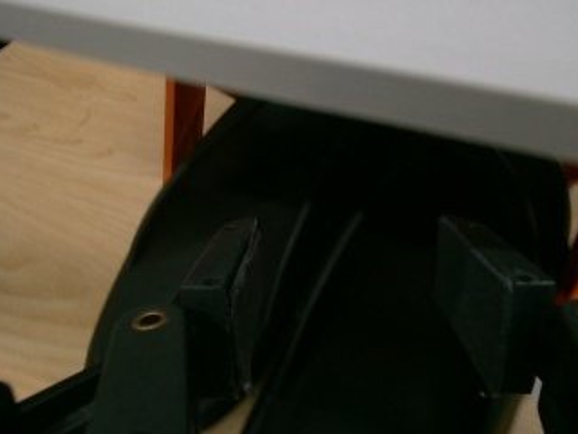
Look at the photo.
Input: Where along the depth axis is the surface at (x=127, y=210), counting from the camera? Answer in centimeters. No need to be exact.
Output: 28 centimeters
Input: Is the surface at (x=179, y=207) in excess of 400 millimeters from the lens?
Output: nope
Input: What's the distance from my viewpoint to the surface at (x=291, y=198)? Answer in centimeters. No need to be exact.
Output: 18 centimeters
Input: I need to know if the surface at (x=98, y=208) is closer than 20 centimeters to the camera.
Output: nope
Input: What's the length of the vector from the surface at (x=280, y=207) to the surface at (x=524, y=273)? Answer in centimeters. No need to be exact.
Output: 12 centimeters
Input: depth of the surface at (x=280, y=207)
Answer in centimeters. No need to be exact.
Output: 18 centimeters
